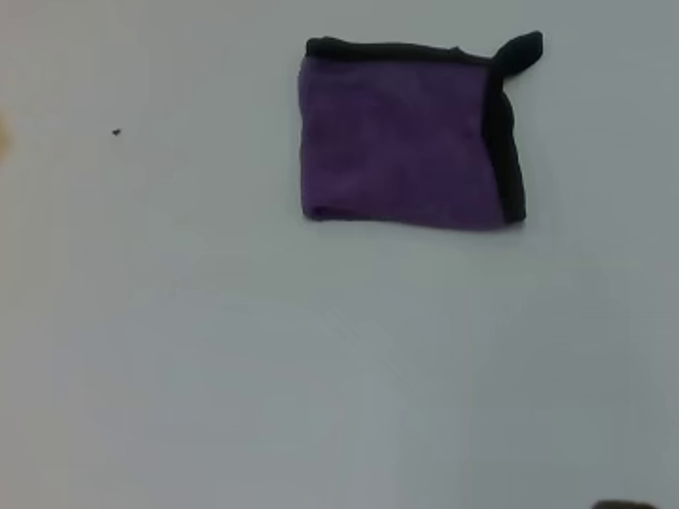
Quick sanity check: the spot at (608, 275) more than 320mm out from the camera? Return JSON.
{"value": true}

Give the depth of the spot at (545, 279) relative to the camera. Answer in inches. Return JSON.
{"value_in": 21.7}

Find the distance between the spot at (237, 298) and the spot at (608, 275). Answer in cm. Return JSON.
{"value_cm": 17.9}

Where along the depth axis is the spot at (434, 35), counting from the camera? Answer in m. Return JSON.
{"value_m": 0.637}

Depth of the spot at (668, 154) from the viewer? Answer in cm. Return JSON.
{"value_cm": 59.3}

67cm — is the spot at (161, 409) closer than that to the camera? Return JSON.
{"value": true}

